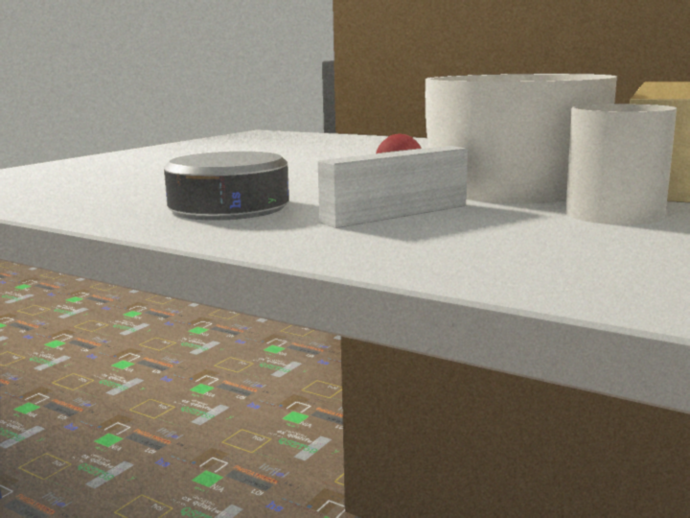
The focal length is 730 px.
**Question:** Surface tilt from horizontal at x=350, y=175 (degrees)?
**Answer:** 90

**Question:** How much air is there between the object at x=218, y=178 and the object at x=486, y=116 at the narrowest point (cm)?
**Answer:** 10.9

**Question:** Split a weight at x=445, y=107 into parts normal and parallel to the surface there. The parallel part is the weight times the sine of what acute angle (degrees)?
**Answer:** 89

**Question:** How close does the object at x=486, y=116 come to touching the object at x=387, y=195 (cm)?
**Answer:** 0.7

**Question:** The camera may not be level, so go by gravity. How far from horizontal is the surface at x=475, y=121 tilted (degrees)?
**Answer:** 87

